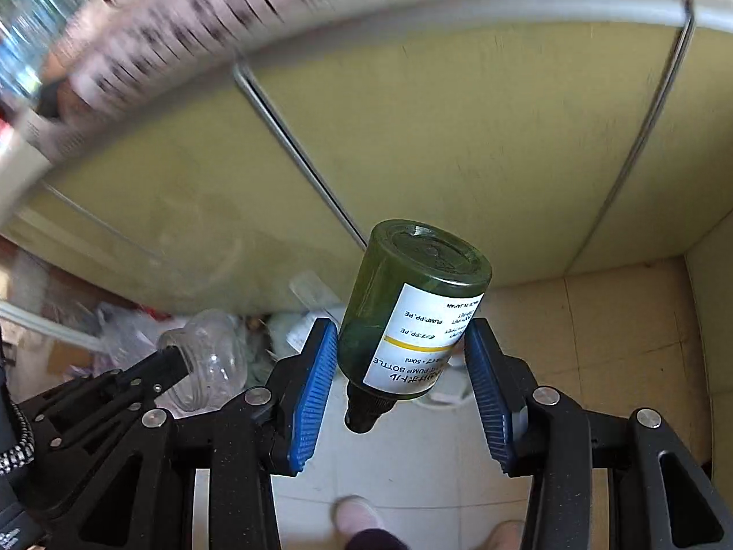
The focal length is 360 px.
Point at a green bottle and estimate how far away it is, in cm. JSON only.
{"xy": [421, 283], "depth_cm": 9.5}
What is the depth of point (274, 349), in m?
0.725
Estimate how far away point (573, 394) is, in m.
0.626
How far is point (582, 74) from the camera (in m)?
0.203
